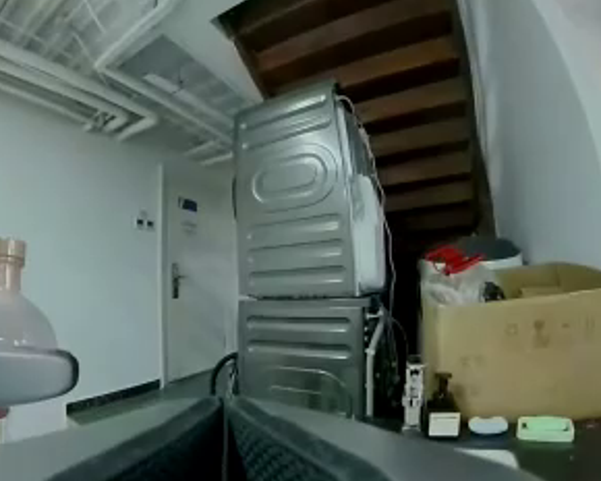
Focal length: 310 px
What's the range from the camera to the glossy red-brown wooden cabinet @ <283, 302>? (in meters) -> No glossy red-brown wooden cabinet in this image
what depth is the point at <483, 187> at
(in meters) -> 2.43
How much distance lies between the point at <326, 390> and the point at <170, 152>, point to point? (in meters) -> 2.68
